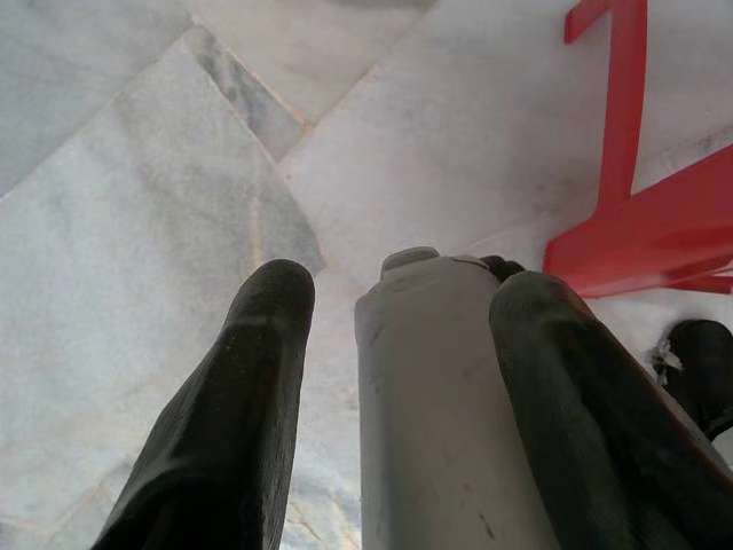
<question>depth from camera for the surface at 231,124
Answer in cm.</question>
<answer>The depth is 55.0 centimetres.</answer>
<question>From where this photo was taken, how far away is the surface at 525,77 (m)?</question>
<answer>Estimated at 0.526 metres.</answer>
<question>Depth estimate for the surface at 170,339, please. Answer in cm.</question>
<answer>54.5 centimetres, roughly.</answer>
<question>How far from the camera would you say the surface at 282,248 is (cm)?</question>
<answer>About 54.7 centimetres from the camera.</answer>
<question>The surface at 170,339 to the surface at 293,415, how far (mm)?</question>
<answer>~515 millimetres</answer>
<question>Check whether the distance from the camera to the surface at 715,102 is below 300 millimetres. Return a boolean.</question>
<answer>false</answer>
